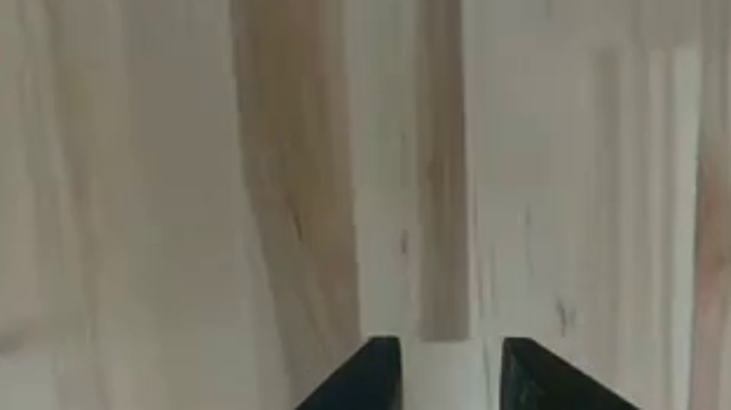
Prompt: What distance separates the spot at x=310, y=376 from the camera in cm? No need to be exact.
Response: 31 centimetres.

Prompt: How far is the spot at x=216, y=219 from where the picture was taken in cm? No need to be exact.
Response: 31 centimetres.

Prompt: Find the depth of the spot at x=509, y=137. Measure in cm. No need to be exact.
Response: 29 centimetres.

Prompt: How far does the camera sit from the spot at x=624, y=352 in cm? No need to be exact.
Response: 30 centimetres.

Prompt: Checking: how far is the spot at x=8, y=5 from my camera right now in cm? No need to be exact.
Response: 30 centimetres.

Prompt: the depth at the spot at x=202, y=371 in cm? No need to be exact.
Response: 32 centimetres.

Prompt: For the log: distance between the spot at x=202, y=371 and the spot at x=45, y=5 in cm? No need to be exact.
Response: 16 centimetres.

